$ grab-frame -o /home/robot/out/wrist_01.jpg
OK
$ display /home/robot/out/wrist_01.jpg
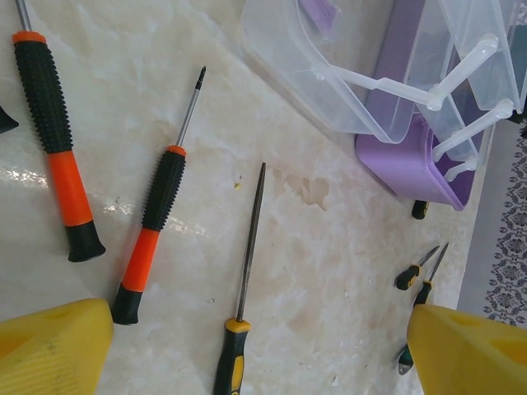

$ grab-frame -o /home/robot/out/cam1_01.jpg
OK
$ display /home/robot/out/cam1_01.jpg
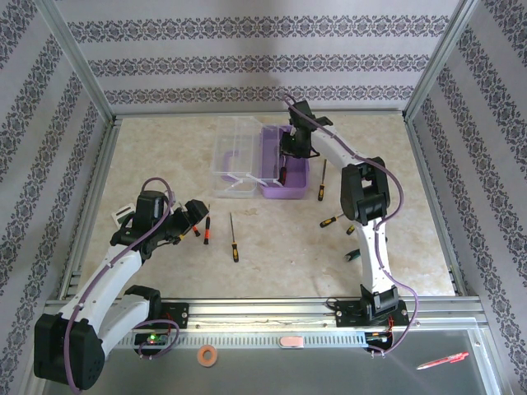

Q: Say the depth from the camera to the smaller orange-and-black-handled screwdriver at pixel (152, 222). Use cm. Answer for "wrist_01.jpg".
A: About 16.7 cm.
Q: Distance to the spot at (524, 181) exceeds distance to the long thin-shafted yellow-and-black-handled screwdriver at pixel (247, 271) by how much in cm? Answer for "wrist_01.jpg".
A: Around 47.7 cm, I think.
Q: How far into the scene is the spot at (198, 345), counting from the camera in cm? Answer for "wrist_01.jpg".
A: I'd estimate 21.0 cm.
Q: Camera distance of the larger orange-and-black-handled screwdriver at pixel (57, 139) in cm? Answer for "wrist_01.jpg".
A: Looks like 13.3 cm.
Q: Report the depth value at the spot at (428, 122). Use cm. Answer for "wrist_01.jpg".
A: Around 24.1 cm.
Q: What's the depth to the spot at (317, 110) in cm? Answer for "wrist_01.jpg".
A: About 26.1 cm from the camera.
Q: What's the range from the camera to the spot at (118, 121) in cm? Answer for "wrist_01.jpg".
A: That's 16.0 cm.
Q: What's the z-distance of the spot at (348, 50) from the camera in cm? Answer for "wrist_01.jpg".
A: 28.9 cm from the camera.
